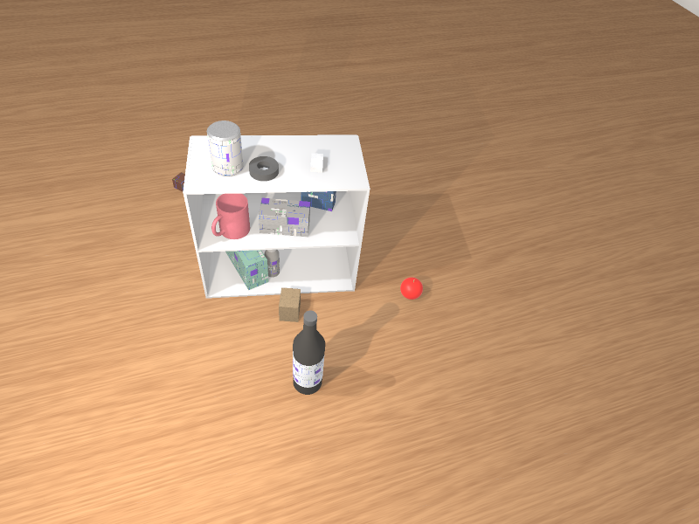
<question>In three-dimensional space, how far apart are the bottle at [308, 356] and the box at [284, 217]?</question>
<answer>~1.2 ft.</answer>
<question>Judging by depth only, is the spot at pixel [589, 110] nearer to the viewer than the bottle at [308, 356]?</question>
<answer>No.</answer>
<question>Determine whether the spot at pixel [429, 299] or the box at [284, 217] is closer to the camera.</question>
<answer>The box at [284, 217].</answer>
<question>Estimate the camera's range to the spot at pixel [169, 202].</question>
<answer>~5.7 ft.</answer>
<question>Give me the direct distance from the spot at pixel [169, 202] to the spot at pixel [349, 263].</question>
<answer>~2.1 ft.</answer>
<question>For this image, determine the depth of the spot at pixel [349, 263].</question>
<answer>~5.2 ft.</answer>
